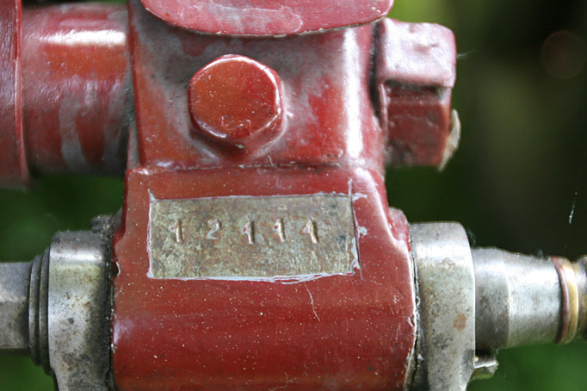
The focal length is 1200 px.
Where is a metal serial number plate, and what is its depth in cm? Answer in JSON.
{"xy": [252, 236], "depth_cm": 28.1}
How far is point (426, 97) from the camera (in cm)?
31.0
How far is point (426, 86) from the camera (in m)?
0.308
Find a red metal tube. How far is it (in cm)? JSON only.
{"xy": [76, 89], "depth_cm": 30.2}
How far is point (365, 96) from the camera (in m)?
0.305
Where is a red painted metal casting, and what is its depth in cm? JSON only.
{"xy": [299, 160], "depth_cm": 29.2}
